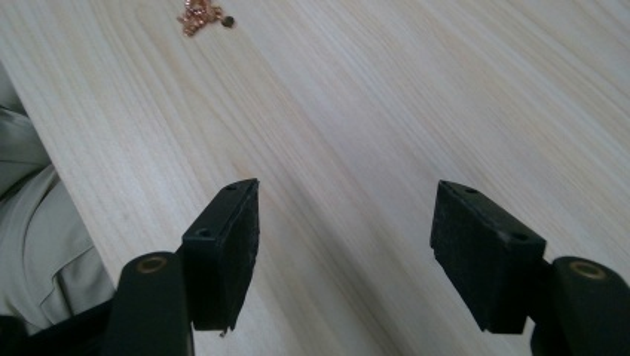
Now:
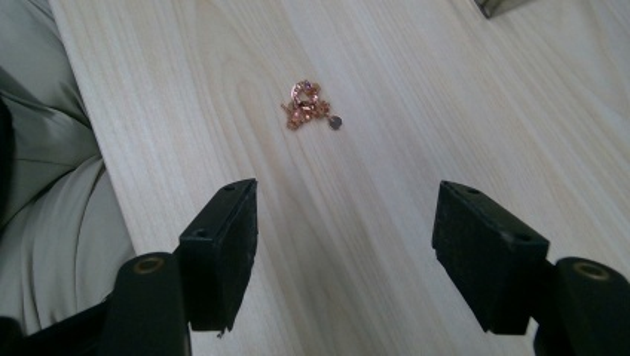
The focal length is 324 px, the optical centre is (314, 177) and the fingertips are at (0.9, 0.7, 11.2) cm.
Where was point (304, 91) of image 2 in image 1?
[196, 2]
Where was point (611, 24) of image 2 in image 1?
out of view
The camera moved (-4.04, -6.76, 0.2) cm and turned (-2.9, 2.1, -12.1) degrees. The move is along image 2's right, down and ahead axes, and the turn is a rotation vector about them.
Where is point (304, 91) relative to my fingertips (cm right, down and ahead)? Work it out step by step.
Match in image 1: (196, 2)
Lens distortion: small
Without the rotation = (196, 2) rotated by (2.9, -2.1, 12.1) degrees = (222, -45)
Shift in y = -45 − 91 = -136 px
Pixels from centre = -45 − 177 = -222 px
Depth = (focal length × move down − pixels from centre × move ahead) / shift = (324 × (-6.76) − (-222) × 0.2) / (-136) = (-2190.24 − (-44.4)) / (-136) = -2145.84 / (-136) = 15.8 cm
Right of the camera = (x − centre x) × depth / focal length = (304 − 314) × 15.8 / 324 = -0.5 cm
Down from the camera = (y − centre y) × depth / focal length = (91 − 177) × 15.8 / 324 = -4.2 cm
Offset = (right, down, depth) − fingertips = (-0.5, -4.2, 15.8) − (0.9, 0.7, 11.2) = (-1.4, -4.9, 4.6) cm
Between the fingers? no
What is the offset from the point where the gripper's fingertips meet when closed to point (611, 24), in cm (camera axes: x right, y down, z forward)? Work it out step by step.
Match in image 1: out of view, so can't triangulate
Estimated depth ≈ 17.0 cm
Right of the camera = (x − centre x) × depth / focal length = (611 − 314) × 17.0 / 324 = 15.6 cm
Down from the camera = (y − centre y) × depth / focal length = (24 − 177) × 17.0 / 324 = -8.0 cm
Offset = (right, down, depth) − fingertips = (15.6, -8.0, 17.0) − (0.9, 0.7, 11.2) = (14.7, -8.7, 5.8) cm
Between the fingers? no
